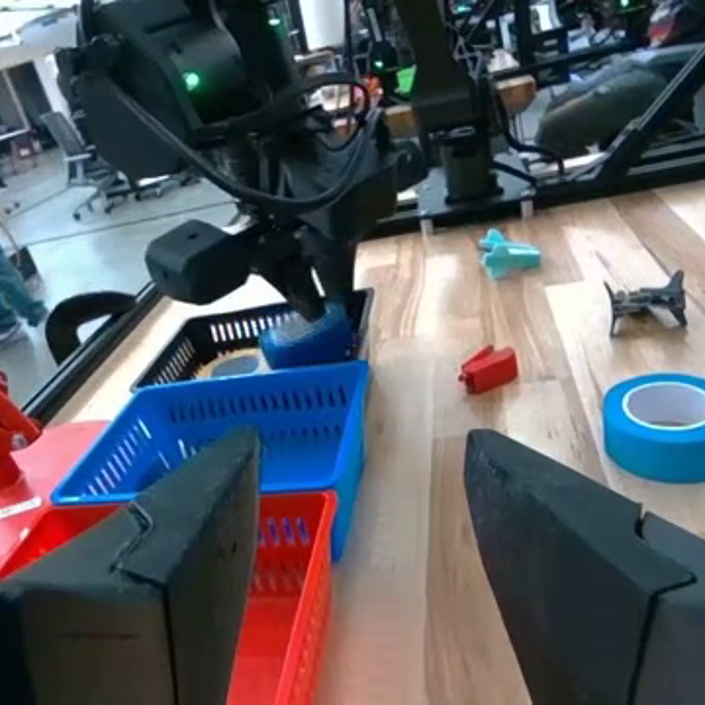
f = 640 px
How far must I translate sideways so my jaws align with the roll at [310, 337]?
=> 1.1 cm to the left
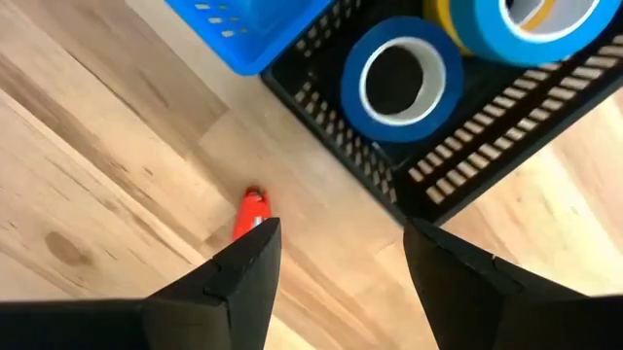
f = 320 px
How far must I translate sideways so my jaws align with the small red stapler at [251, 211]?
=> 5.1 cm to the left
